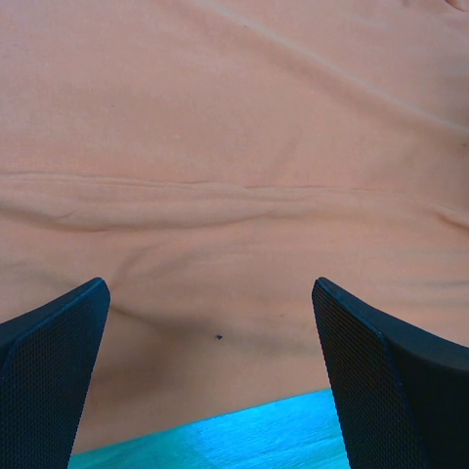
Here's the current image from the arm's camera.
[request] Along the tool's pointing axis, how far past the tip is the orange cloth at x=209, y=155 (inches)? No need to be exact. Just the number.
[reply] 4
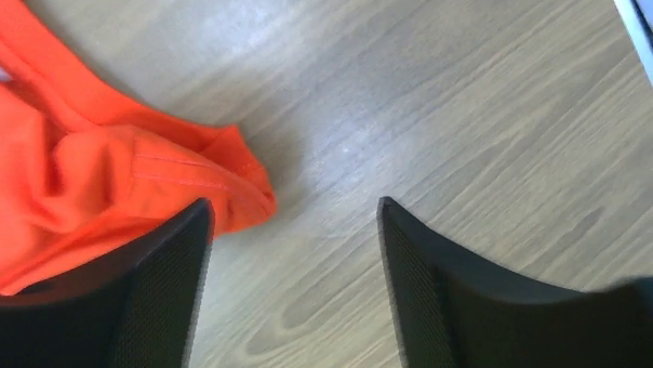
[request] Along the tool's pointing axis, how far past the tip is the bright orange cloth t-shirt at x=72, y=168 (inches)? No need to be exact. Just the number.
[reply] 1
